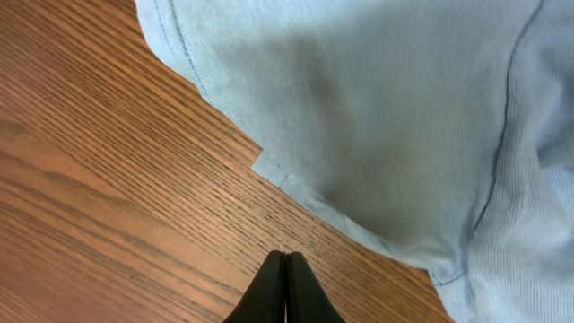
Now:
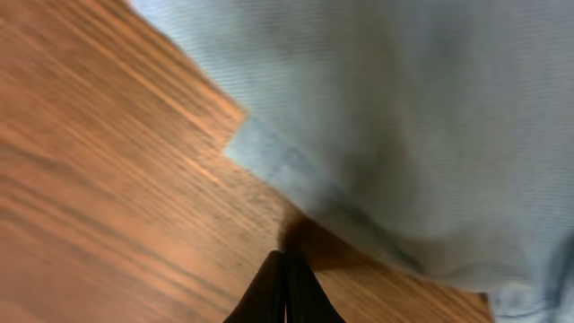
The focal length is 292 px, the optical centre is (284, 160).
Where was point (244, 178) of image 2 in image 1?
[260, 201]
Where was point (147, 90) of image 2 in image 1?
[197, 146]
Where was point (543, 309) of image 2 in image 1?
[461, 274]
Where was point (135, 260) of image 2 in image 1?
[177, 275]
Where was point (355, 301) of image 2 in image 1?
[344, 290]
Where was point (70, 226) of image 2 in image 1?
[127, 250]
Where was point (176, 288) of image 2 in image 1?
[208, 296]
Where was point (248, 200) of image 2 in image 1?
[264, 217]
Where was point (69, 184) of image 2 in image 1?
[132, 216]
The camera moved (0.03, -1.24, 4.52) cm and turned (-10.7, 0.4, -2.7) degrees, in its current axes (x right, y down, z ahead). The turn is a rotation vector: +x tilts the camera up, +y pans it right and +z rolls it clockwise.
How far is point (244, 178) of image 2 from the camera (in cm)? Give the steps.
Match in image 1: (260, 201)
Lens distortion: small
With the camera's turn undone = (260, 201) rotated by (10.7, -0.4, 2.7) degrees = (258, 145)
Disparity in y = 145 - 178 = -33 px
Pixels from centre = 145 - 160 = -15 px
Depth = (focal length × move down - pixels from centre × move ahead) / disparity = (292 × (-1.24) - (-15) × 4.52) / (-33) = (-362.08 - (-67.8)) / (-33) = -294.28 / (-33) = 8.9 cm
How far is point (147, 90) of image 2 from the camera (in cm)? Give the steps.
Match in image 1: (197, 146)
Lens distortion: small
With the camera's turn undone = (197, 146) rotated by (10.7, -0.4, 2.7) degrees = (194, 86)
Disparity in x = 194 - 147 = 47 px
Pixels from centre = 194 - 284 = -90 px
Depth = (focal length × move right - pixels from centre × move ahead) / disparity = (292 × 0.03 - (-90) × 4.52) / 47 = (8.76 - (-406.8)) / 47 = 415.56 / 47 = 8.8 cm
